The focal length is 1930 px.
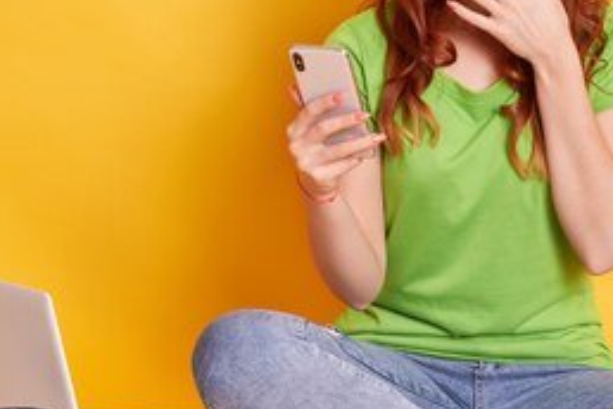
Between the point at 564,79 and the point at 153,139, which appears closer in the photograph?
the point at 564,79

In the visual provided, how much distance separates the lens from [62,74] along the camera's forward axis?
8.47ft

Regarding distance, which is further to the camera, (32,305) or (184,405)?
(184,405)

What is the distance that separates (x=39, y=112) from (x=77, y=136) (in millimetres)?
59

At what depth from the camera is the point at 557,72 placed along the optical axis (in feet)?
7.12

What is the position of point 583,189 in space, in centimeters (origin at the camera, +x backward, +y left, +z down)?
(-221, -32, -2)

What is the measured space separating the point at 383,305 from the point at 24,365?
18.3 inches

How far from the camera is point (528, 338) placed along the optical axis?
7.50 ft

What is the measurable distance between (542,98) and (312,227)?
0.31m

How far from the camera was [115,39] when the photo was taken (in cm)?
257

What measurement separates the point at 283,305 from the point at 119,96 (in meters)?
0.36

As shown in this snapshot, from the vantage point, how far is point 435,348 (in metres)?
2.28

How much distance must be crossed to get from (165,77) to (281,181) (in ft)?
0.69

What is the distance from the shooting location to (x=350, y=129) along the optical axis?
2141 millimetres

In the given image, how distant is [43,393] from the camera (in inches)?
81.8

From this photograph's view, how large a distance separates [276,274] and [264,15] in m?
0.35

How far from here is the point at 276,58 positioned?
2.58 m

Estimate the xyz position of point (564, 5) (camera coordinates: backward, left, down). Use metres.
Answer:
(-2.29, -0.31, -0.24)

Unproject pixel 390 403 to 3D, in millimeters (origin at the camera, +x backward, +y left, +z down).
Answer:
(-1993, -87, 205)

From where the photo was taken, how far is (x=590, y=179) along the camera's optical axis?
7.21 feet

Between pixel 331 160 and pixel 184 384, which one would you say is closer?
pixel 331 160
